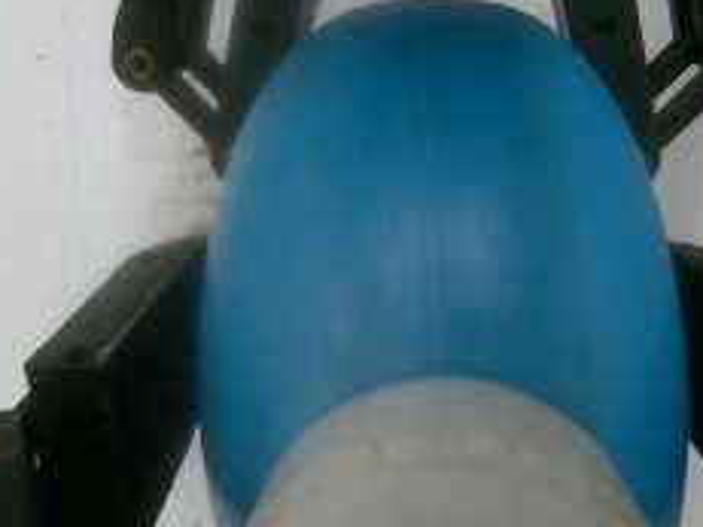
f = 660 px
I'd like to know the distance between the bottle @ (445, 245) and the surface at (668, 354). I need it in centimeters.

3.0

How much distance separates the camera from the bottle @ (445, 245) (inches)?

2.8

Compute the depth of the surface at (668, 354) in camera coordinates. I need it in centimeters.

7.6

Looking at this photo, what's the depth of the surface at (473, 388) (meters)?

0.067

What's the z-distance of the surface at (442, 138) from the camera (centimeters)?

7.4

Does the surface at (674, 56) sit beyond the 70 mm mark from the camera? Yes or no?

Yes.

